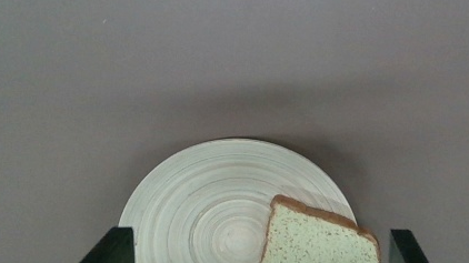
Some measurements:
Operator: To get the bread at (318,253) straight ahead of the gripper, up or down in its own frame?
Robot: For pointing at the bread at (318,253), the required vertical shift in the gripper's frame is down.
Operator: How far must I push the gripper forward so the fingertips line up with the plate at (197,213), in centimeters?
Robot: The fingertips would draw level with the plate at (197,213) after a forward move of 36.7 centimeters.
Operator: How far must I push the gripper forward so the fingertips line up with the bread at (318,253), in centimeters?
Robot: The fingertips would draw level with the bread at (318,253) after a forward move of 34.2 centimeters.
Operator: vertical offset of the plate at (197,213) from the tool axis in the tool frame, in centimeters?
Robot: The gripper's vertical error to the plate at (197,213), expressed in its own frame, is 14.6 centimeters down.
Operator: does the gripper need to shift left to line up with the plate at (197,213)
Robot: yes
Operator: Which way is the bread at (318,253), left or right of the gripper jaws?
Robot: The bread at (318,253) lies to the gripper's right.
